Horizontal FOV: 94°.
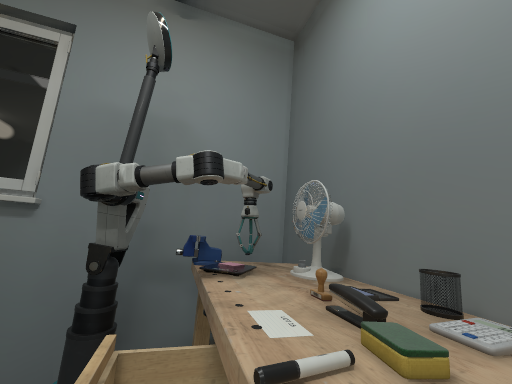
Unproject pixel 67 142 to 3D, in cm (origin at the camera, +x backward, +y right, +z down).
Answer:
(-134.8, -106.6, -28.0)

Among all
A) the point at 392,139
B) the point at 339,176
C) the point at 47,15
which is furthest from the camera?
the point at 47,15

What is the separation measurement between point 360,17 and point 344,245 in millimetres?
1095

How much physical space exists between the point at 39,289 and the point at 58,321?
0.625ft

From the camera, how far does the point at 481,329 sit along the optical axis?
1.400 feet

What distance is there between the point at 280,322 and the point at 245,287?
0.271m

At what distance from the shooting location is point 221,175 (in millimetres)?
755

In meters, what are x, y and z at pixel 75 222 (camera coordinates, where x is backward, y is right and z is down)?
(-1.306, -0.989, 0.167)

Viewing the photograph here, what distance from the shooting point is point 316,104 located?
1463mm

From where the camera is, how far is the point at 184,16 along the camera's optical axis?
1.678m

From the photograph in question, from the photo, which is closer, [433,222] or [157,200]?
[433,222]

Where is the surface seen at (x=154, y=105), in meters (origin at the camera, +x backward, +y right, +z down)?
(-1.527, -0.650, -0.554)

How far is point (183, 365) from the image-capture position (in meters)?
0.468

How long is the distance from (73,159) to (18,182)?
30.2 centimetres

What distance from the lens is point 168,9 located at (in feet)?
5.407

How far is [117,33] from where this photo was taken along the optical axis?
1519 millimetres

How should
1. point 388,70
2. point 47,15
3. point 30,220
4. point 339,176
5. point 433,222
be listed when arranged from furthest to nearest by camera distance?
point 47,15 > point 30,220 > point 339,176 > point 388,70 > point 433,222

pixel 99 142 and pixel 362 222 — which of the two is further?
pixel 99 142

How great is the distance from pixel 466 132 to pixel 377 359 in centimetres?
65.3

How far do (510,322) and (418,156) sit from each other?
47.6 centimetres

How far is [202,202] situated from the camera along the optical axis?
1.534 meters

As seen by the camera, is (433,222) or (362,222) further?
(362,222)

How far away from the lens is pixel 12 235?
121.5 cm
